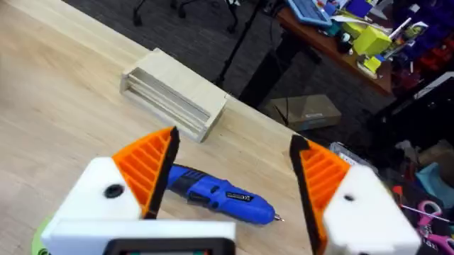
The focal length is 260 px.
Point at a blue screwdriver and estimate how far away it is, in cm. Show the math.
Pixel: (222, 193)
Edge pixels: (219, 212), (229, 183)
Apparent span = √((229 - 219)² + (212 - 183)²) = 31 px
Physical span ≈ 4.9 cm
Depth = focal length · physical span / apparent span = 260 · 4.9 / 31 = 41.1 cm
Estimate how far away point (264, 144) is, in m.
0.57
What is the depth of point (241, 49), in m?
2.39
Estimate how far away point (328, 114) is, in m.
2.12
